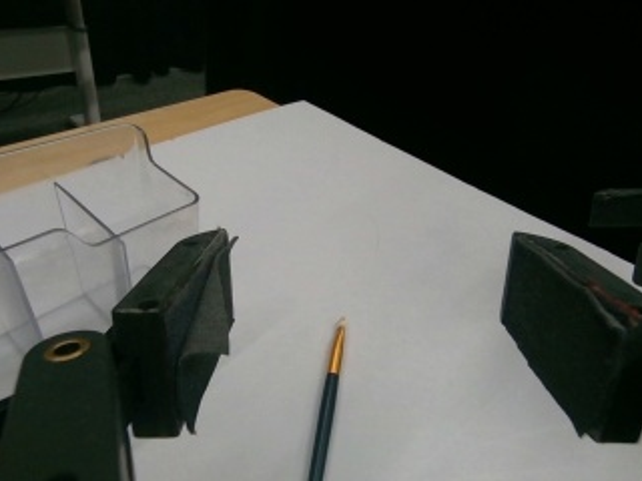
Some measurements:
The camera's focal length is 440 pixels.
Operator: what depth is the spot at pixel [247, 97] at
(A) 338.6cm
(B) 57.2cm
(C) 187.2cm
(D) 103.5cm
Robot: B
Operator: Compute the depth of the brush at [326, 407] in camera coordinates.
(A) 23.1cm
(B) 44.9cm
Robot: A
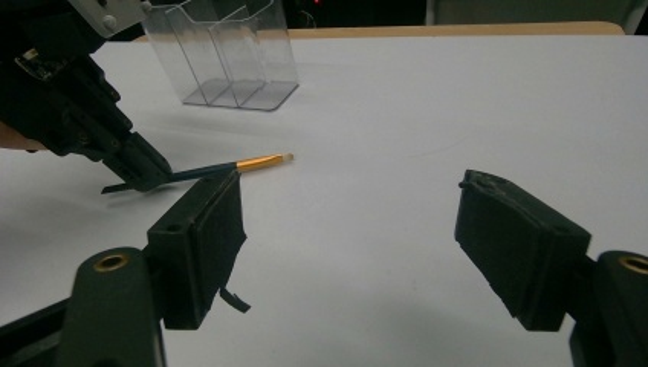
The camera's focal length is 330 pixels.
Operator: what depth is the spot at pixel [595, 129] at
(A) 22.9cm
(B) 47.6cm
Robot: A
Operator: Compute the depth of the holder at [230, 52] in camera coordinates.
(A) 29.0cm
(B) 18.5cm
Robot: A
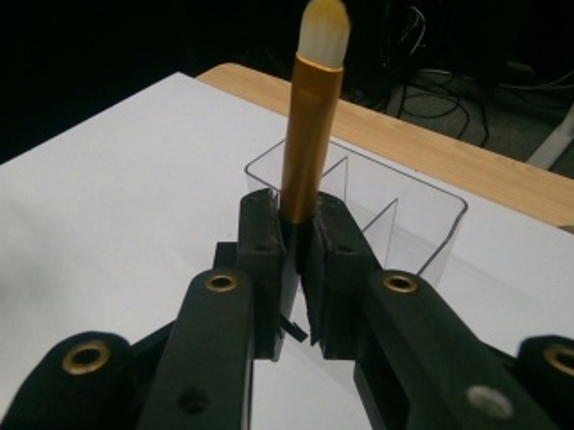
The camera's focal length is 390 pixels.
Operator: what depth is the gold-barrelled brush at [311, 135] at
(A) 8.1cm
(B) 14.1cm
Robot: A
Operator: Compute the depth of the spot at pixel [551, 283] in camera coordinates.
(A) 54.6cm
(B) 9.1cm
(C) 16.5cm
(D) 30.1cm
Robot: D
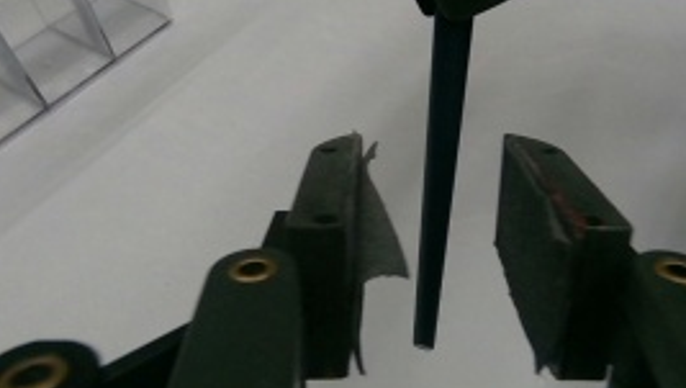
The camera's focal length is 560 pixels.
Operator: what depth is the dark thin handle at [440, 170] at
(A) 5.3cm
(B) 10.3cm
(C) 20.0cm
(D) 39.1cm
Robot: B
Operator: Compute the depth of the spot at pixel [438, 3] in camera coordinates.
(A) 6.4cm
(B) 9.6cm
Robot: B
